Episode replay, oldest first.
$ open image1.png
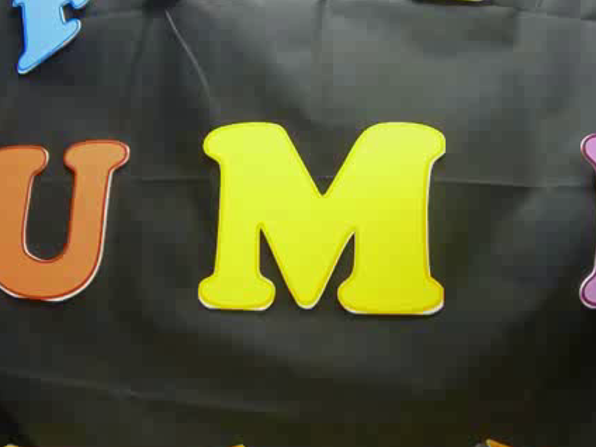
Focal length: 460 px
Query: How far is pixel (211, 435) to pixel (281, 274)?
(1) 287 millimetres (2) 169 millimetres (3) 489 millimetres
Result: 1
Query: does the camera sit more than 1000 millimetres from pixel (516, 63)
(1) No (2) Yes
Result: 1
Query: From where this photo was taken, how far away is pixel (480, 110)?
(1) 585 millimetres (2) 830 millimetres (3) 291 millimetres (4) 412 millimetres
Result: 1
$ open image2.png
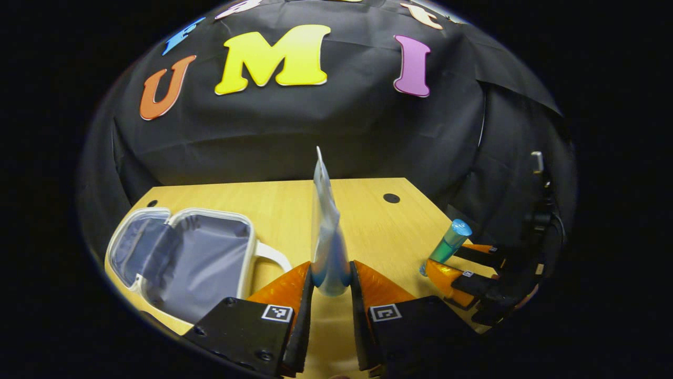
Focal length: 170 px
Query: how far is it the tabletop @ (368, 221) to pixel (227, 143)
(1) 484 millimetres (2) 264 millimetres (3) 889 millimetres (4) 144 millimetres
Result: 1
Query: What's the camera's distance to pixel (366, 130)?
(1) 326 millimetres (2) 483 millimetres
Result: 2
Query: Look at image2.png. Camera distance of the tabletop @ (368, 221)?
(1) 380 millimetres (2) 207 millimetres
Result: 1
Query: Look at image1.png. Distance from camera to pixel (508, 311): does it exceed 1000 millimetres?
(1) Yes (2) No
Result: 2
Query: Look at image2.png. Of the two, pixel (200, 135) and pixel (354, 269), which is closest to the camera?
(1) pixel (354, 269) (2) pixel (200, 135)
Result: 1
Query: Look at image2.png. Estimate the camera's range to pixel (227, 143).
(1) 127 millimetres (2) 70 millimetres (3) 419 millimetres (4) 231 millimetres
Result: 3
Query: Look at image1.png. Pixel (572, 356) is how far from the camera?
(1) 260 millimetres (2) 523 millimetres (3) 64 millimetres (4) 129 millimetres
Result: 2
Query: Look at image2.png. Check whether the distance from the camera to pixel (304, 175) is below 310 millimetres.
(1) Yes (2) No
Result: 2
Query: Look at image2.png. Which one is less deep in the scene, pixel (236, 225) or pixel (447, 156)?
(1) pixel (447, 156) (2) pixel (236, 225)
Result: 2
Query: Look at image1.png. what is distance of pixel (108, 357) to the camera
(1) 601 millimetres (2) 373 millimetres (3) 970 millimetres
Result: 1
